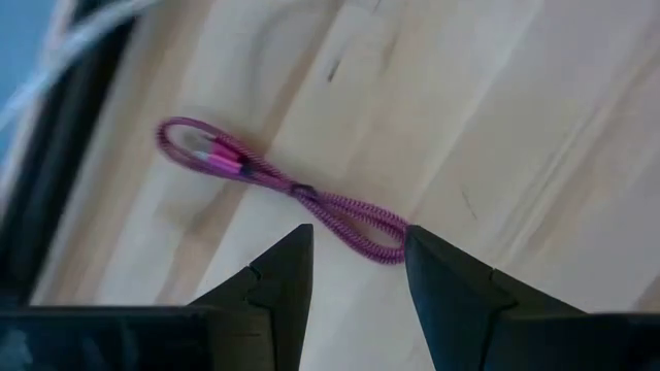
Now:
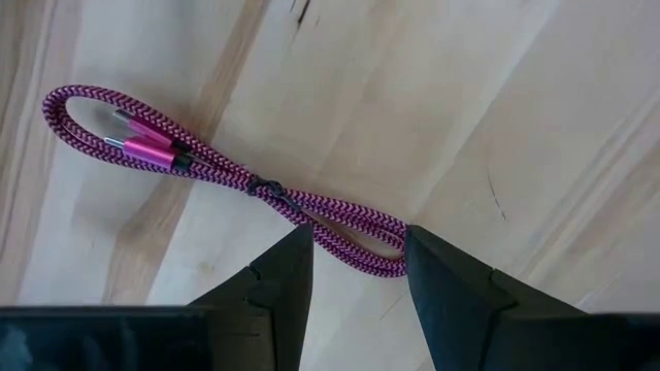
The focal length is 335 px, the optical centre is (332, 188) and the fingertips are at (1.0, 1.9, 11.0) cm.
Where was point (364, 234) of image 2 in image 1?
[371, 227]
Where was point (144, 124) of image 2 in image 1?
[221, 143]
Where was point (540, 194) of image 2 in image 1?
[501, 199]
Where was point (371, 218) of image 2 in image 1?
[379, 215]
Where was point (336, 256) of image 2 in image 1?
[350, 245]
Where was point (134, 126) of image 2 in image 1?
[214, 145]
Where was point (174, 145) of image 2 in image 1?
[240, 159]
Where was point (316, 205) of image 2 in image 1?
[337, 203]
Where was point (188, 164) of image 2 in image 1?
[248, 172]
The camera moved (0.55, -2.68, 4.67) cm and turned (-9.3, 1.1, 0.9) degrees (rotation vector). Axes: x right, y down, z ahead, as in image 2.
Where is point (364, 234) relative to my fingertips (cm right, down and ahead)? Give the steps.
Same point in image 1: (371, 227)
Lens distortion: small
Corrected for the turn = (371, 227) rotated by (9.3, -1.1, -0.9) degrees = (364, 172)
Disparity in y = 172 - 234 = -62 px
Pixels from centre = 172 - 188 = -16 px
Depth = (focal length × move down - pixels from centre × move ahead) / disparity = (335 × (-2.68) - (-16) × 4.67) / (-62) = (-897.8 - (-74.72)) / (-62) = -823.08 / (-62) = 13.3 cm
Right of the camera = (x - centre x) × depth / focal length = (364 - 332) × 13.3 / 335 = 1.3 cm
Down from the camera = (y - centre y) × depth / focal length = (234 - 188) × 13.3 / 335 = 1.8 cm
Offset = (right, down, depth) - fingertips = (1.3, 1.8, 13.3) - (1.0, 1.9, 11.0) = (0.3, -0.1, 2.3) cm
If I closed now, would that point be between the fingertips? no
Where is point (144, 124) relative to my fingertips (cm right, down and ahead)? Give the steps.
Same point in image 1: (221, 143)
Lens distortion: small
Corrected for the turn = (221, 143) rotated by (9.3, -1.1, -0.9) degrees = (209, 87)
Disparity in x = 209 - 144 = 65 px
Pixels from centre = 209 - 332 = -123 px
Depth = (focal length × move right - pixels from centre × move ahead) / disparity = (335 × 0.55 - (-123) × 4.67) / 65 = (184.25 - (-574.41)) / 65 = 758.66 / 65 = 11.7 cm
Right of the camera = (x - centre x) × depth / focal length = (144 - 332) × 11.7 / 335 = -6.6 cm
Down from the camera = (y - centre y) × depth / focal length = (124 - 188) × 11.7 / 335 = -2.2 cm
Offset = (right, down, depth) - fingertips = (-6.6, -2.2, 11.7) - (1.0, 1.9, 11.0) = (-7.6, -4.1, 0.7) cm
If I closed now, would that point be between the fingertips? no
